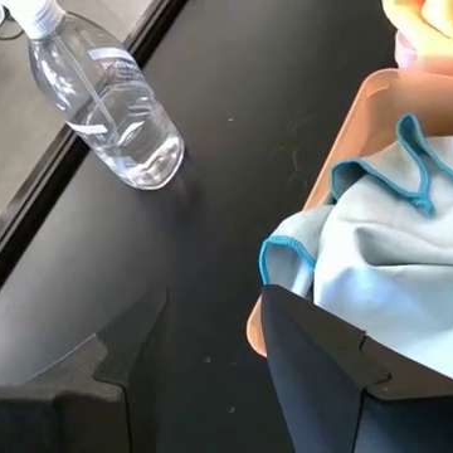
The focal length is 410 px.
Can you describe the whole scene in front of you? I'm looking down at a dark surface, with my two black gripper fingers at the bottom of the view. A clear bottle with a white top stands at the upper left, and an orange-pink container holding a light blue cloth with darker blue edging is on the right. Part of something soft and yellow-orange shows in the top right corner.
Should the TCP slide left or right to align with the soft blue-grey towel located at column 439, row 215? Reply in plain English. The soft blue-grey towel located at column 439, row 215? right.
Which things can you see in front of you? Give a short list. Bottle, light blue cloth, orange-pink container, yellow-orange soft item, gripper fingers
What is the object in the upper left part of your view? A clear plastic bottle
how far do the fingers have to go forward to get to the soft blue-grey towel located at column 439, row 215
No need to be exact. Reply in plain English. Around 17 cm to go.
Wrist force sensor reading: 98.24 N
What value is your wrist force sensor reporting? My wrist force sensor reads 98.24 N.
